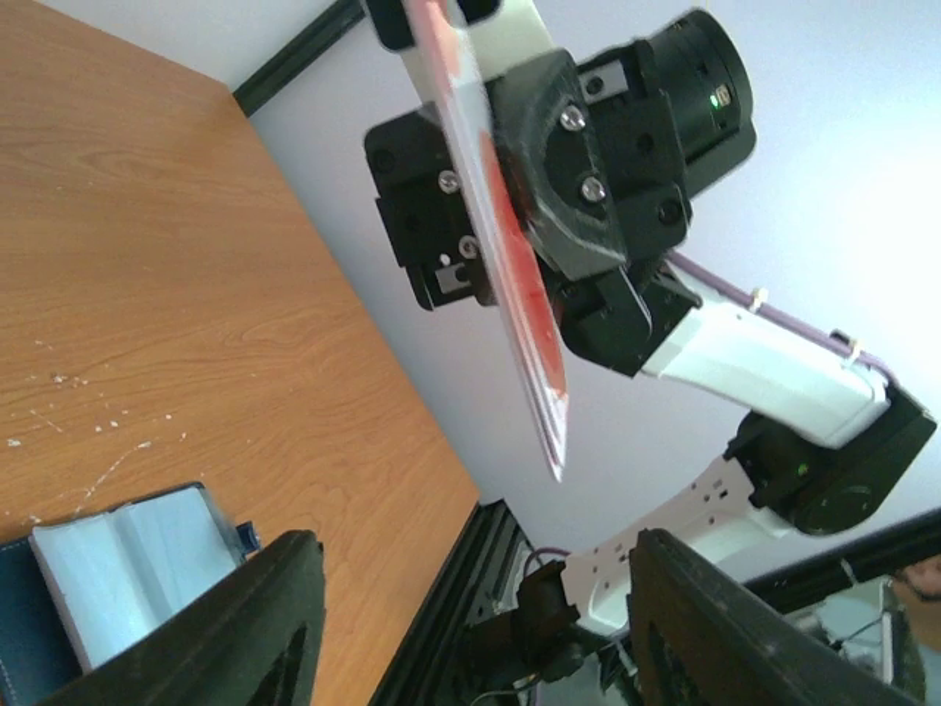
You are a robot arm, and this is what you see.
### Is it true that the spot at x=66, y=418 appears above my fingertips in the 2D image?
Yes.

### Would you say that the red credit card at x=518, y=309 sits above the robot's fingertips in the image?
Yes.

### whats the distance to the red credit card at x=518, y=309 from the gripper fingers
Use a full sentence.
The gap from the gripper tips to the red credit card at x=518, y=309 is around 4.3cm.

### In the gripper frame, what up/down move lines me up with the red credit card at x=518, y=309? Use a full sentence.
The up/down move of the end effector in its own frame that lines it up with the red credit card at x=518, y=309 is 4.0cm up.

